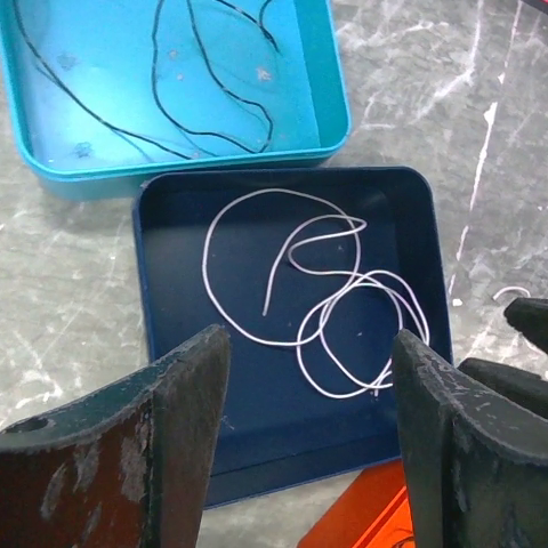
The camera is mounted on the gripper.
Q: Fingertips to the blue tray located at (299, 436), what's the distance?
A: roughly 0.209 m
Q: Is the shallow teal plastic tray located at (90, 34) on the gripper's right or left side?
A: left
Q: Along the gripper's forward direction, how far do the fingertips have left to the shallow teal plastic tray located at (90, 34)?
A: roughly 0.227 m
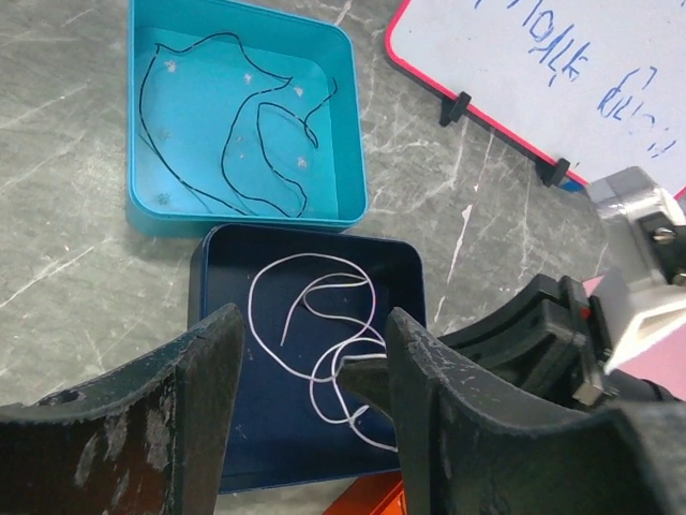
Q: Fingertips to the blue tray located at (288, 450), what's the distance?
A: roughly 0.263 m
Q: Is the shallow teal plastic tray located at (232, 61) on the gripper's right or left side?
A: left
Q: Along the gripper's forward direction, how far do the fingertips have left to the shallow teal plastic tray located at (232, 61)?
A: roughly 0.322 m
